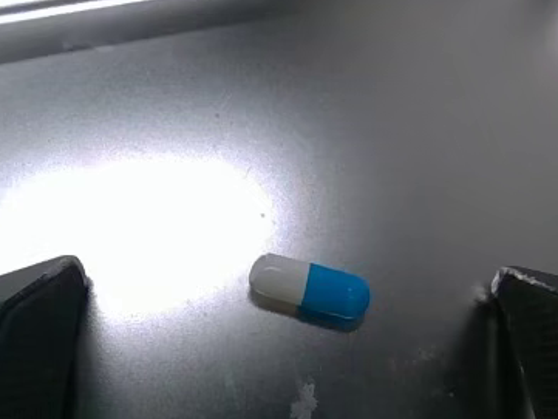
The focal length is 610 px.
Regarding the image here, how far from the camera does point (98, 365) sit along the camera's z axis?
0.097 meters

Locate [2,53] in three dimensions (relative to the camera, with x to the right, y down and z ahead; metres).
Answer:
(-0.055, -0.031, 0.118)

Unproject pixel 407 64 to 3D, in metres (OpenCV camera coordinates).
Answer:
(0.026, -0.029, 0.125)

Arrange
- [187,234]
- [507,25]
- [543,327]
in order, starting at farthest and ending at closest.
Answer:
[507,25], [187,234], [543,327]

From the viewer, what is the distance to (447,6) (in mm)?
131

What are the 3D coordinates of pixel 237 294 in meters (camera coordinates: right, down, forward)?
(-0.007, 0.015, 0.104)

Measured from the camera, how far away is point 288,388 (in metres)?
0.098

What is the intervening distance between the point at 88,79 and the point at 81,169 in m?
0.019

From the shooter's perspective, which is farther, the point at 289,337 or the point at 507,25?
the point at 507,25

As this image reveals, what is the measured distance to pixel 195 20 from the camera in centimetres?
12.4

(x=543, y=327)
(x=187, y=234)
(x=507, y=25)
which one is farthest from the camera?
(x=507, y=25)

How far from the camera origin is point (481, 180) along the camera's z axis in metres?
0.115

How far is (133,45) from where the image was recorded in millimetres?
121

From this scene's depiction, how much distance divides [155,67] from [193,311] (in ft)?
0.164

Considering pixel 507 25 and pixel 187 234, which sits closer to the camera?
pixel 187 234

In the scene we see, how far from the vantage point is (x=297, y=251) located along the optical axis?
107mm

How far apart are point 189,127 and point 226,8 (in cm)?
2.8

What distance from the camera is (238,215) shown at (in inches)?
4.30

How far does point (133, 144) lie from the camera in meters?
0.113

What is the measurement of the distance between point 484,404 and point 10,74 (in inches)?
4.18

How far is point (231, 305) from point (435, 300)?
35 mm

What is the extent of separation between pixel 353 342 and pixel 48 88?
75 millimetres
